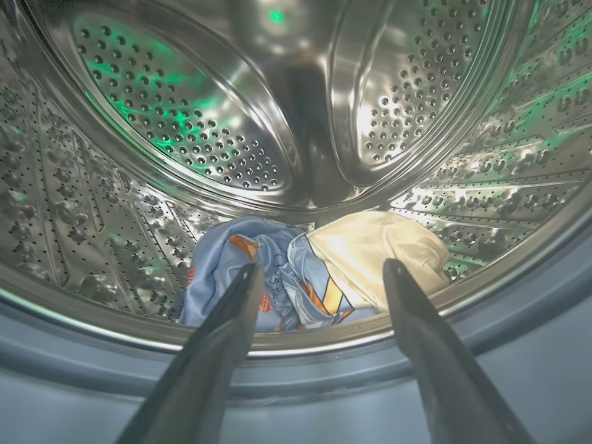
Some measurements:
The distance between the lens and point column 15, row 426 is 14 centimetres.
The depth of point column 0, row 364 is 15 centimetres.
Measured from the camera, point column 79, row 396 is 16 centimetres away.
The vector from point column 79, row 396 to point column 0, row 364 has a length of 4 centimetres.
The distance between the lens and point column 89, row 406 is 16 centimetres.
